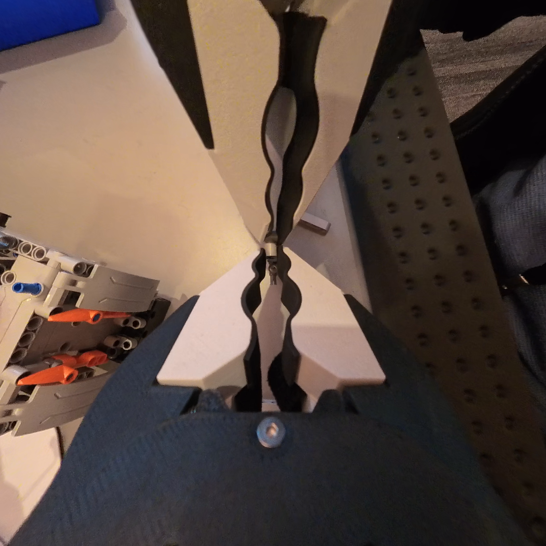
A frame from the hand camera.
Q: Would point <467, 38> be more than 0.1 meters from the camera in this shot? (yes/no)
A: yes
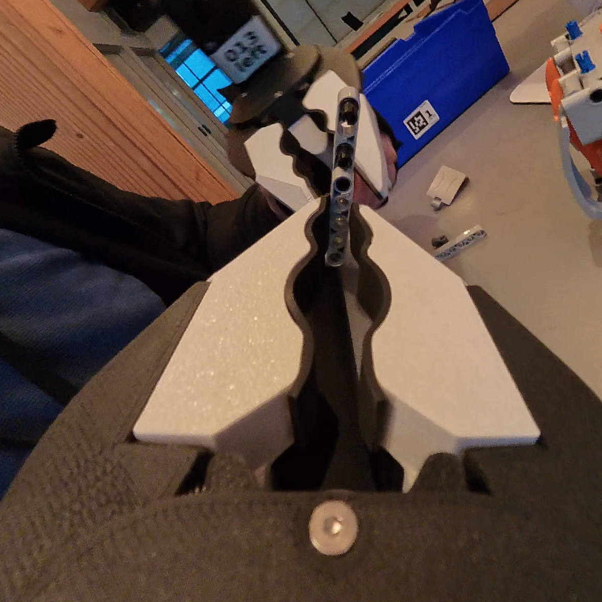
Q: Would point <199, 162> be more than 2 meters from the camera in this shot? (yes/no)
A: no
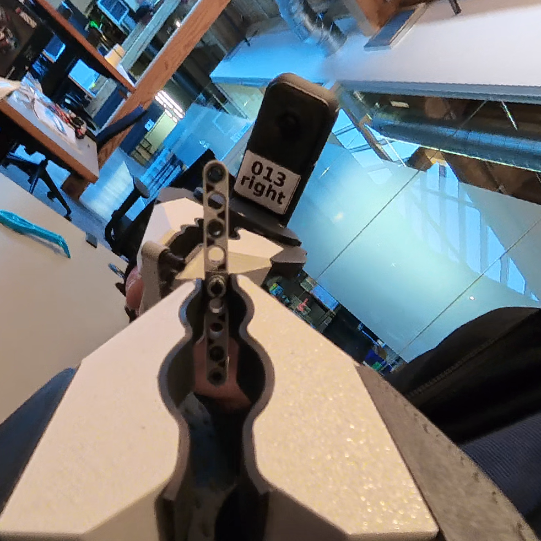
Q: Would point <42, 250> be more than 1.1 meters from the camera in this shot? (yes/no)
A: no
